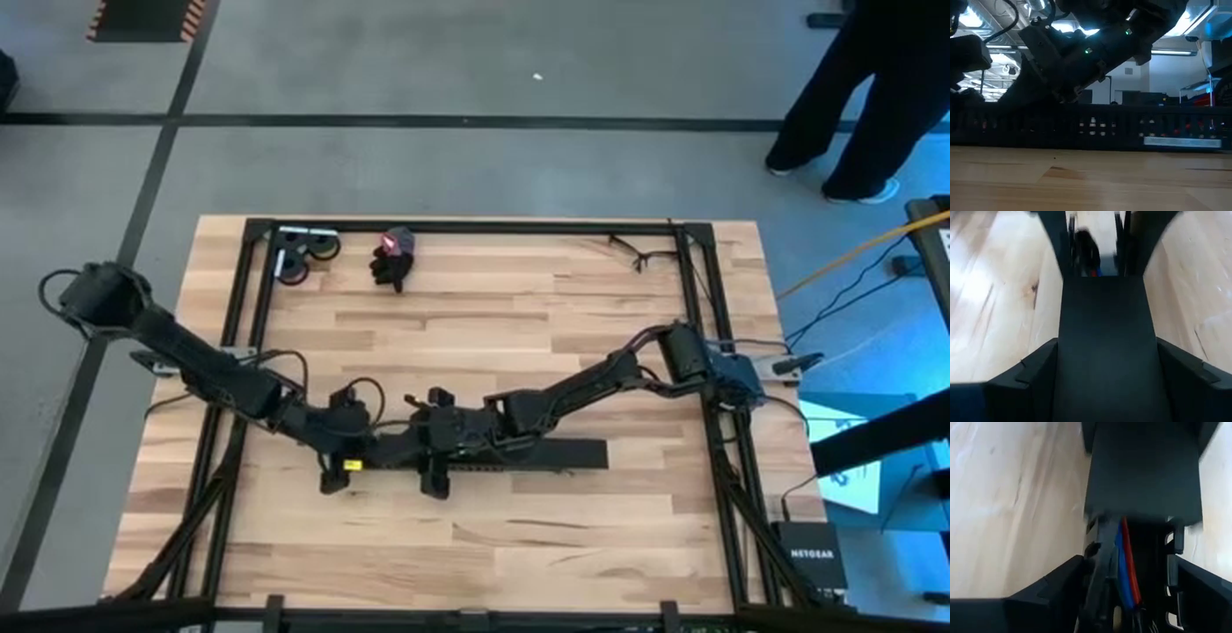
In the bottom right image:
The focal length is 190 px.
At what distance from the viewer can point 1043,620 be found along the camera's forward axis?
49mm

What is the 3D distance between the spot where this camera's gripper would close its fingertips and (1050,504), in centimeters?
5.7

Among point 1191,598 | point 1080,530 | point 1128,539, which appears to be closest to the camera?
point 1191,598

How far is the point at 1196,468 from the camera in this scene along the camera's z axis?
8.6 centimetres

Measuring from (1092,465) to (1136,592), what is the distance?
6.0 cm

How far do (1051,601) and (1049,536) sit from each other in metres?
0.065

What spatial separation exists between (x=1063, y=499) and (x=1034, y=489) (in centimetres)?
2.0

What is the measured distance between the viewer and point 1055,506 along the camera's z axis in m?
0.124

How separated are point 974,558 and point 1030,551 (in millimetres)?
30

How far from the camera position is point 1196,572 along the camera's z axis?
74 millimetres

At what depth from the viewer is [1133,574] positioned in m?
0.086

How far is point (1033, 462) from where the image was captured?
131 mm

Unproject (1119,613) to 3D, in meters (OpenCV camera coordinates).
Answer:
(0.013, 0.040, 0.087)

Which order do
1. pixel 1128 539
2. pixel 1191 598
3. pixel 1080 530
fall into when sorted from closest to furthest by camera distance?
pixel 1191 598
pixel 1128 539
pixel 1080 530

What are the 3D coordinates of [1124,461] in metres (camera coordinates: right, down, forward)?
(0.015, -0.030, 0.085)

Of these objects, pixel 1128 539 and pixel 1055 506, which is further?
pixel 1055 506

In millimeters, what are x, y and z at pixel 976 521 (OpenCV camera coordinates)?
(-67, -4, 114)

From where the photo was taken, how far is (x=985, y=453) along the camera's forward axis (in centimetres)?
12.7

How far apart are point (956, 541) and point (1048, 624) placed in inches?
3.42

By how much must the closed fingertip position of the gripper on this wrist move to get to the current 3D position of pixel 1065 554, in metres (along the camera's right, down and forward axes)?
(-0.031, -0.004, 0.007)

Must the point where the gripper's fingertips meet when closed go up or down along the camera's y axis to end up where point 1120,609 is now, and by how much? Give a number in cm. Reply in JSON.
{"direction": "down", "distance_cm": 1.8}

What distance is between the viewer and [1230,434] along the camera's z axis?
0.176 m

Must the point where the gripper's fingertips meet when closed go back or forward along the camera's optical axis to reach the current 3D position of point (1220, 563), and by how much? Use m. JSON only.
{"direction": "forward", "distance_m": 0.027}

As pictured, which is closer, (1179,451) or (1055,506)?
(1179,451)

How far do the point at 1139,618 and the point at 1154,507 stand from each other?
0.050m

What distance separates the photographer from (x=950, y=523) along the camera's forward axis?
111 mm

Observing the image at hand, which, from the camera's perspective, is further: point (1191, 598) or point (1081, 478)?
point (1081, 478)
